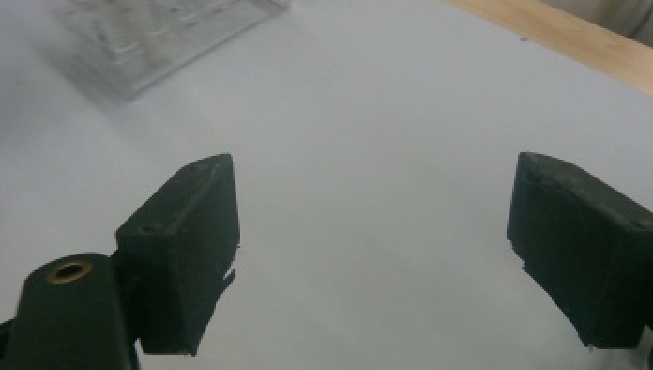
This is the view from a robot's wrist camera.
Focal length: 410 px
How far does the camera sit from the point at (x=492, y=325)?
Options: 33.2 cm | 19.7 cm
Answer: 19.7 cm
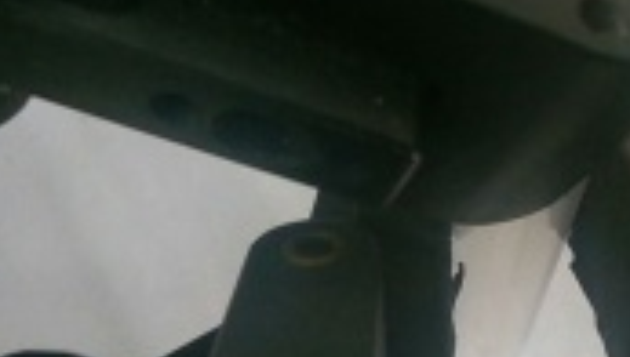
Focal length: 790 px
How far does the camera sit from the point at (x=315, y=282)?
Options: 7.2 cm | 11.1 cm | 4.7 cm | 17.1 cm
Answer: 7.2 cm
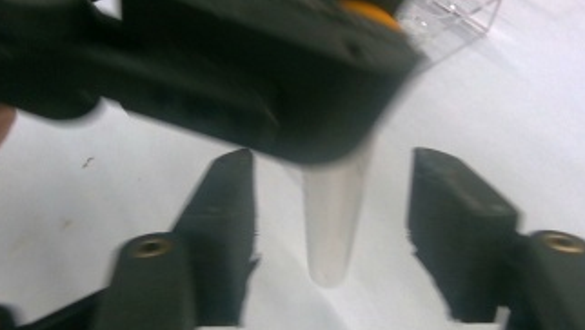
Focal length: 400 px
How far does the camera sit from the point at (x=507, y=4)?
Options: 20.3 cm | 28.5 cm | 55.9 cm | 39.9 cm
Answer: 28.5 cm
